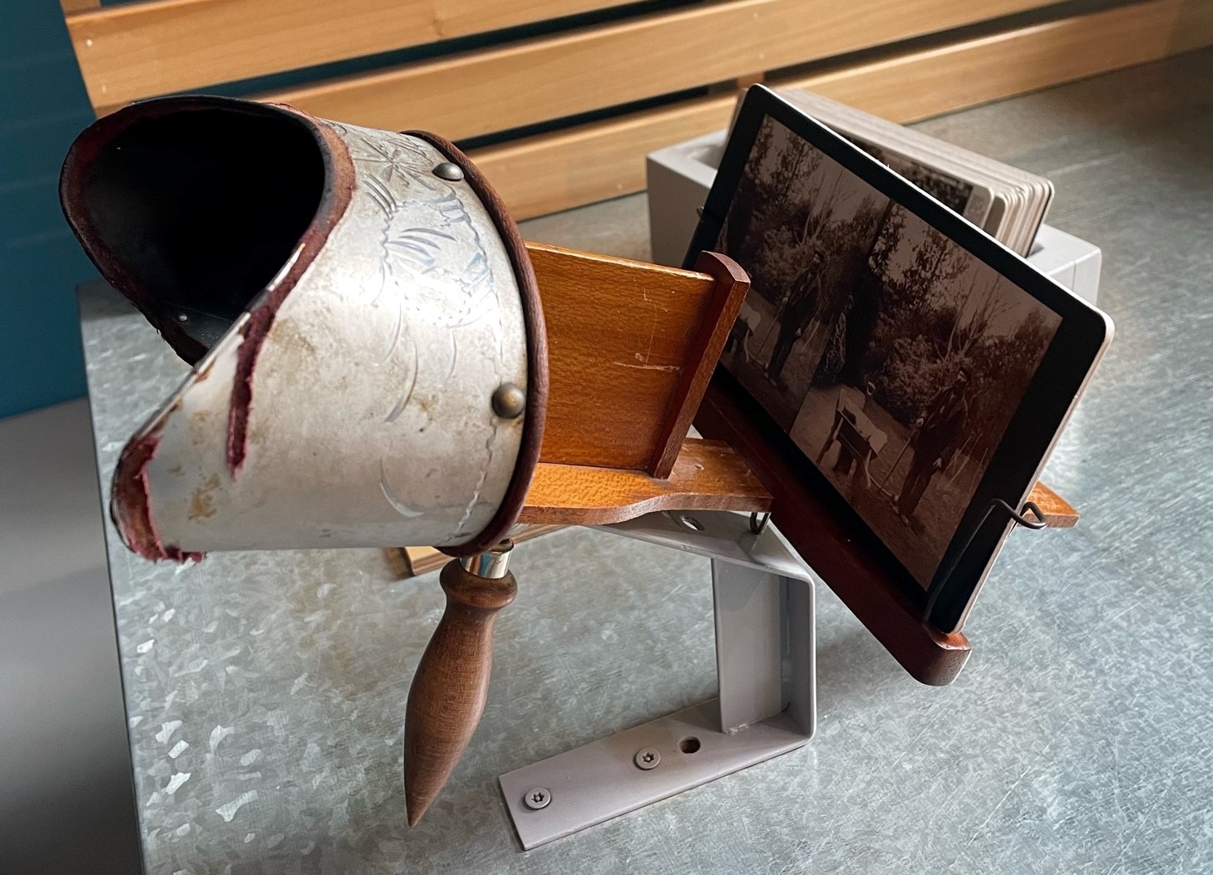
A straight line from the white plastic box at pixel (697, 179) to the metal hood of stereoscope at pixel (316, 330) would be 0.402m long.
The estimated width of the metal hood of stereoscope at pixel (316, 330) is 0.145m.
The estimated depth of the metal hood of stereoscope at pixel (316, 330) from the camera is 0.376m.
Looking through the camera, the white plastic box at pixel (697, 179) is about 0.749m away.
